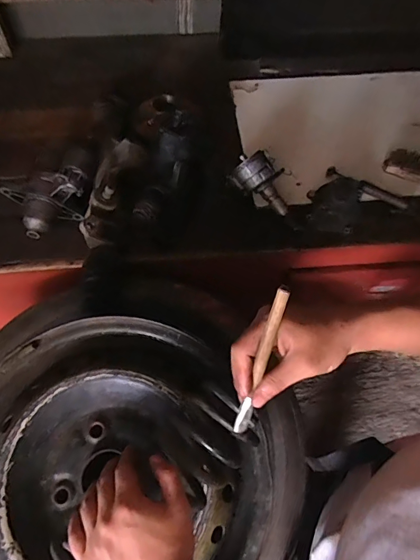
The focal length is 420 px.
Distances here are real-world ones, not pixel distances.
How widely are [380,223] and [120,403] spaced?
0.581 m

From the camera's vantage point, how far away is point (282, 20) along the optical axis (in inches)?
38.69

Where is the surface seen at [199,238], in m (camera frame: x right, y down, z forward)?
(-0.020, -0.077, 0.784)

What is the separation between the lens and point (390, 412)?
1.299 meters

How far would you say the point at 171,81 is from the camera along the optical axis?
36.15 inches

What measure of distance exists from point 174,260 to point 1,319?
41.5cm

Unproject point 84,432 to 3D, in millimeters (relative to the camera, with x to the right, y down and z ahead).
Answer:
(-154, 188, 522)

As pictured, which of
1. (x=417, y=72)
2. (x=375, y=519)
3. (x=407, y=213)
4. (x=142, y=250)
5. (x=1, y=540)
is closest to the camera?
(x=375, y=519)

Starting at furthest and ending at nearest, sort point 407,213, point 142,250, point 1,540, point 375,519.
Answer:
1. point 407,213
2. point 142,250
3. point 1,540
4. point 375,519

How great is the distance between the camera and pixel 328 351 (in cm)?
37.4

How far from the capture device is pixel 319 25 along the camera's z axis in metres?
0.977

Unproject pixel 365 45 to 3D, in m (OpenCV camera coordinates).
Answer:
(0.374, -0.566, 1.014)

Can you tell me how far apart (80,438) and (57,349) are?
114 millimetres

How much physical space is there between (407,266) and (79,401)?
0.697m

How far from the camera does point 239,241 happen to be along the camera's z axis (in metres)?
0.800

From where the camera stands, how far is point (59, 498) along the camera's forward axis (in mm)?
497

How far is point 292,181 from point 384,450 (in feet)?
1.703

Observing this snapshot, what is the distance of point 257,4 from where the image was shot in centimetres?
94.4

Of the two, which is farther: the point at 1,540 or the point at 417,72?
the point at 417,72

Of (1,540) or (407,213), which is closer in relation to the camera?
(1,540)

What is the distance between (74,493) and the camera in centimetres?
50.2

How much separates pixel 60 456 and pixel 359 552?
1.162ft

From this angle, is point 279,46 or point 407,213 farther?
point 279,46
